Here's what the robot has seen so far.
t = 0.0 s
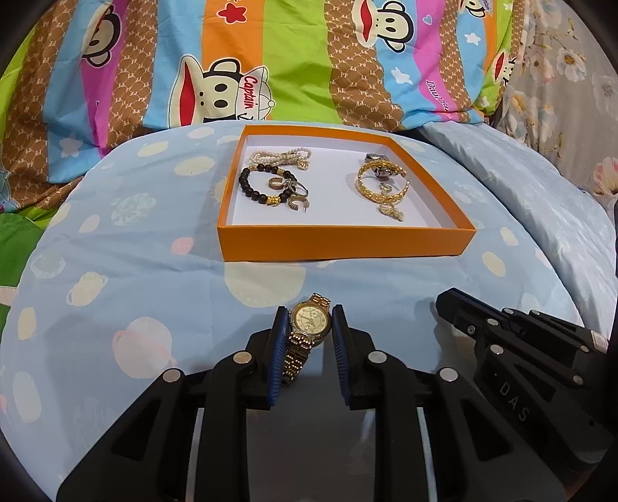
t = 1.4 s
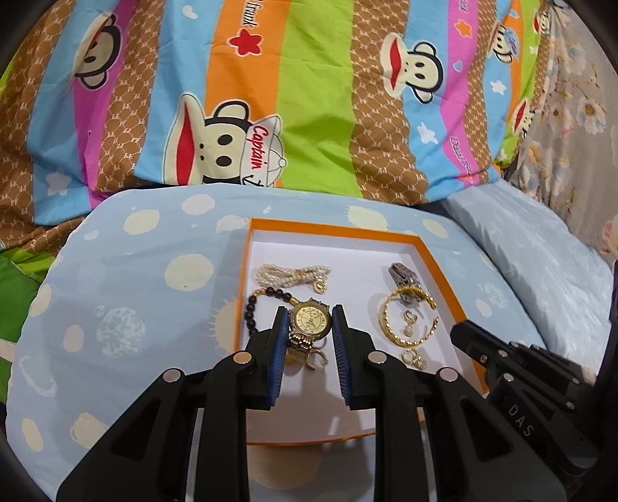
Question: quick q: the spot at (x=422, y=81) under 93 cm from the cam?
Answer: Yes.

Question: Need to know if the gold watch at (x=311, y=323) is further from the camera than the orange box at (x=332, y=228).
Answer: No.

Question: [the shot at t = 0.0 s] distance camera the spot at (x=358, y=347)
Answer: 8.4 cm.

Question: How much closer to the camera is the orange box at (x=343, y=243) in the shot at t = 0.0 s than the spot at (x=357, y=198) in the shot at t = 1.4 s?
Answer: 23.1 cm.

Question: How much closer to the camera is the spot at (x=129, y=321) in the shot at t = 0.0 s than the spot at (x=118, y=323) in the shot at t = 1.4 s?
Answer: 3.4 cm.

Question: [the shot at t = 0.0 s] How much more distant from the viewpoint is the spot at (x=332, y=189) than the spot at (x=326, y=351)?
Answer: 11.1 cm.

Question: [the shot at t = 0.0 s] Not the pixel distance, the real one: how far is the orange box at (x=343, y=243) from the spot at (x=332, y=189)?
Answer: 9.6 cm.

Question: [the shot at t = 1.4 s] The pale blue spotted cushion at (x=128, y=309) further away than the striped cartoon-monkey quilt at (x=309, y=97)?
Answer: No.

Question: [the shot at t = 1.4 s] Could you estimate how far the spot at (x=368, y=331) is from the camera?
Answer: 20.1 cm.

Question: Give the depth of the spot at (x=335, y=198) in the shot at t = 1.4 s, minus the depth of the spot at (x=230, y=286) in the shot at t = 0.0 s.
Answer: 22.7 cm.

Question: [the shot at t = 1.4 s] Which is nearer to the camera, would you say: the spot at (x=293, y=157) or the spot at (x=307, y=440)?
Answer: The spot at (x=307, y=440).

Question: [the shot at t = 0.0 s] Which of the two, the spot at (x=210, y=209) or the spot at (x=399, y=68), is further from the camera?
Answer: The spot at (x=399, y=68).

